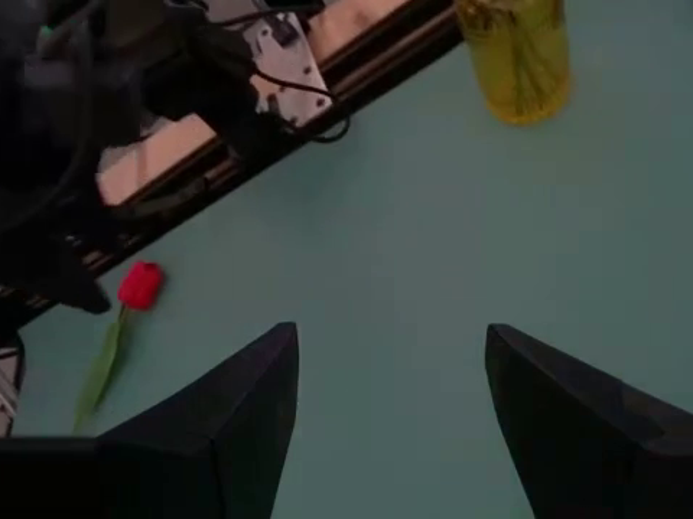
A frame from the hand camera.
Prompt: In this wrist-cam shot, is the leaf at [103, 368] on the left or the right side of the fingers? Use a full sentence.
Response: Compared with the jaws, the leaf at [103, 368] is off to the left.

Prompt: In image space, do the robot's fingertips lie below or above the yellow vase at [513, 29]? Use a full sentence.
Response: In the photo, the robot's fingertips are below the yellow vase at [513, 29].

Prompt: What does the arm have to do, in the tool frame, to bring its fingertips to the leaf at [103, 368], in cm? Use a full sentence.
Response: The fingertips will meet the leaf at [103, 368] after a gripper-frame move of 24.3 cm to the left, 18.9 cm down and 27.4 cm forward.

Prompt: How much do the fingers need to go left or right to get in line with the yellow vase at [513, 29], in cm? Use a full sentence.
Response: The lateral move that lines the hand up with the yellow vase at [513, 29] is 8.6 cm to the right.

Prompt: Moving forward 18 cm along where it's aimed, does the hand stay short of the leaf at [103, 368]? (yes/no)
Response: Yes.

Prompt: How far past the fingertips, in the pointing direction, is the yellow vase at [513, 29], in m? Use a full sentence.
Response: Counting only the direction the gripper points, the yellow vase at [513, 29] is ahead of the jaw tips by 0.217 m.

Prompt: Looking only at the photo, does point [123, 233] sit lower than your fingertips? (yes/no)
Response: No.

